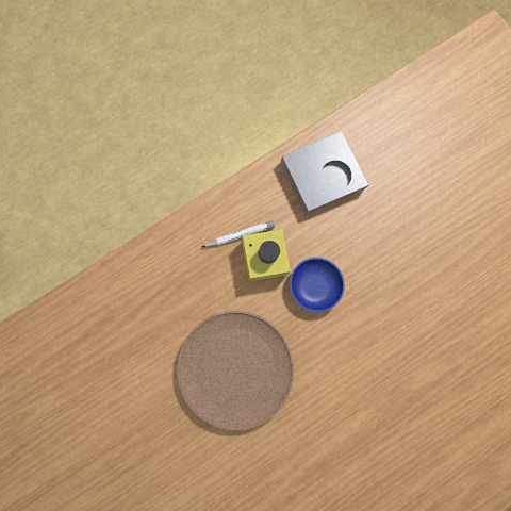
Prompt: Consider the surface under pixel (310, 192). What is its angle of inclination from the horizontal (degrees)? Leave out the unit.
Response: 0

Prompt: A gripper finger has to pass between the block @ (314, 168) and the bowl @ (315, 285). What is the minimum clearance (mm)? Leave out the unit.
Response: 77

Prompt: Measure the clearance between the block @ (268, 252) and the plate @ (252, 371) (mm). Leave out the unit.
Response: 52

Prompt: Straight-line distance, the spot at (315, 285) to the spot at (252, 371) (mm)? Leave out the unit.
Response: 177

